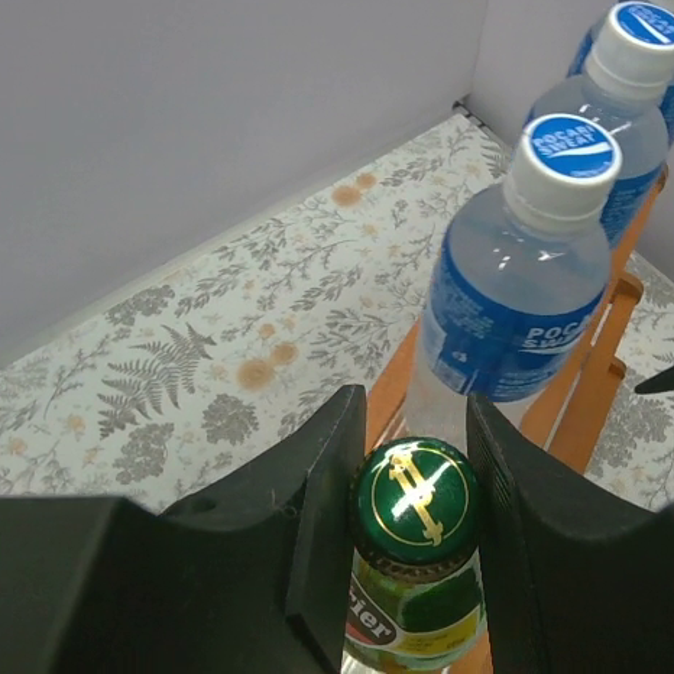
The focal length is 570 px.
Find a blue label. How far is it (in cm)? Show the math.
Location: (492, 349)
Opposite edges: (427, 302), (565, 357)
Span in pixels = √((565 - 427)² + (357 - 302)²) = 149 px
Physical span ≈ 5.6 cm
Depth = focal length · physical span / span in pixels = 570 · 5.6 / 149 = 21.4 cm
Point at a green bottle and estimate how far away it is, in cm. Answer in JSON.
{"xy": [415, 616], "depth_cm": 12.3}
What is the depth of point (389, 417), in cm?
32.8
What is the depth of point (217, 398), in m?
0.631
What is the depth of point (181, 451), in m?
0.598
